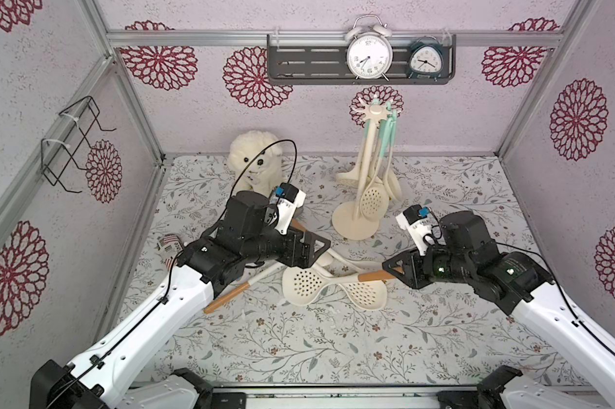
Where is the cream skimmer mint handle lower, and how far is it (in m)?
(394, 185), 1.015 m
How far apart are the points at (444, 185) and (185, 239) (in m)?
0.806
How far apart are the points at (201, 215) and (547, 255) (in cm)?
101.9
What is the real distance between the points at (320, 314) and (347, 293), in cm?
8.4
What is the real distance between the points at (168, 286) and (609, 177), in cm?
95.7
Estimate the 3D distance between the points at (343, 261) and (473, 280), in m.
0.434
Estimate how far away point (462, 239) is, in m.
0.577
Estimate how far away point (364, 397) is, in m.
0.784
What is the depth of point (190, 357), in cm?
82.7
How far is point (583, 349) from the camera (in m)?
0.449
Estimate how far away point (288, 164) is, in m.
1.214
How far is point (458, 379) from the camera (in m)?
0.799
